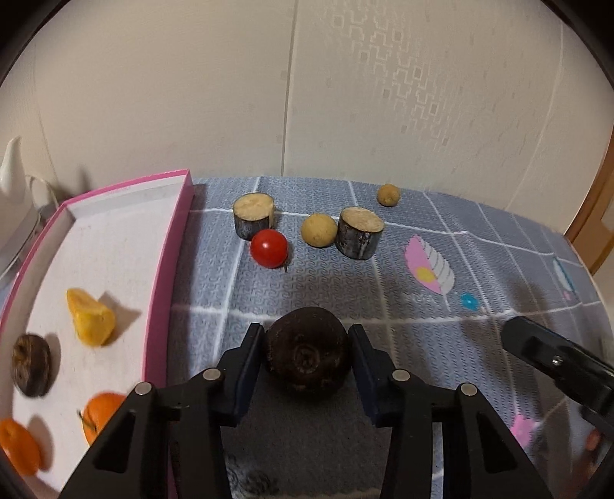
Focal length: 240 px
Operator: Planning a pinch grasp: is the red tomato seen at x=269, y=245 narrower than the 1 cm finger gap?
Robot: no
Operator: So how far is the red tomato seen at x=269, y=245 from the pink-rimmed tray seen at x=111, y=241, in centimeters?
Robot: approx 16.2 cm
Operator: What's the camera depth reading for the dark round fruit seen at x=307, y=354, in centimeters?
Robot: Somewhere near 10.1 cm.
